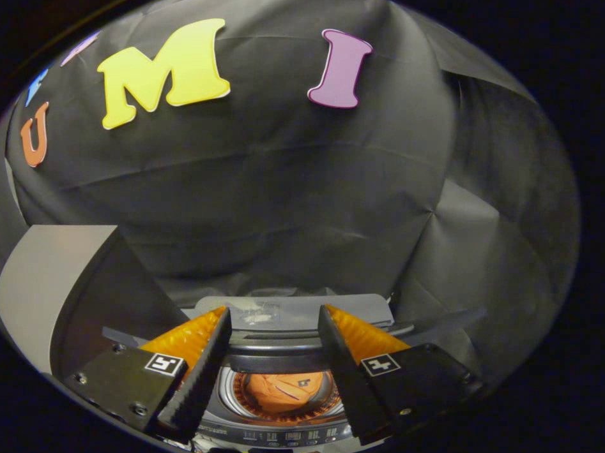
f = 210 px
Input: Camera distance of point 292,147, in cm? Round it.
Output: 47 cm
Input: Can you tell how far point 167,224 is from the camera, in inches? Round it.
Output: 22 in
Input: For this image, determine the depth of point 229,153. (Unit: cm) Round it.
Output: 44 cm
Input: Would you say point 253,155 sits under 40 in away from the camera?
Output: yes
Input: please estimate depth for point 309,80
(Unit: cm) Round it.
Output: 34 cm
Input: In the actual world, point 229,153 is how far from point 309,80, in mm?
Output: 282 mm
